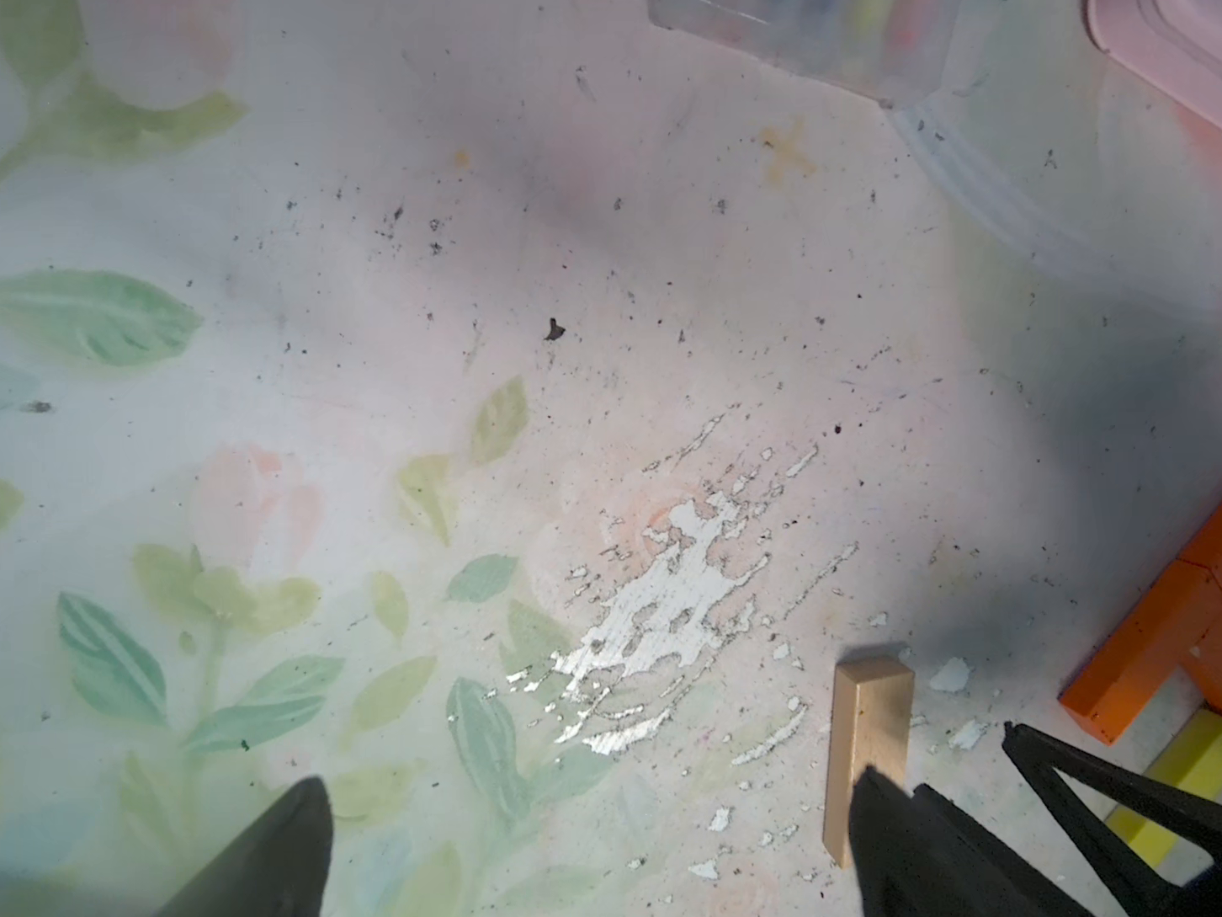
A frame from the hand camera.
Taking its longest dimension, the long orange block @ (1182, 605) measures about 9.2cm.
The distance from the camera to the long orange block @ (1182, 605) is 27.1cm.
